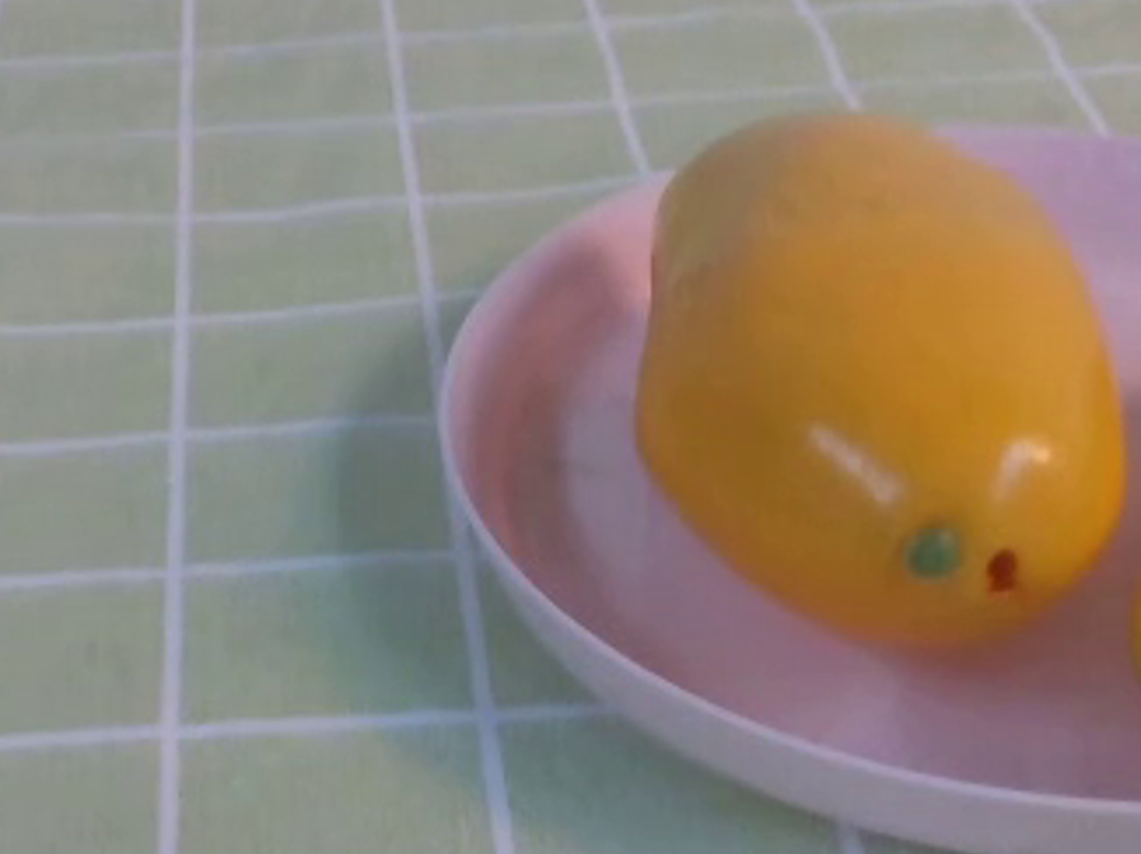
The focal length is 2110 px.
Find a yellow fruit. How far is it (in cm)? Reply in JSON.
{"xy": [880, 365], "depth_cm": 29.0}
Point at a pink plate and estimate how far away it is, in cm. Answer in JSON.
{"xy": [568, 526], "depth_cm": 35.5}
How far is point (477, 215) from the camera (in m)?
0.442
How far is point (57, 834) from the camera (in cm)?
31.3
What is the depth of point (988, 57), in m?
0.479
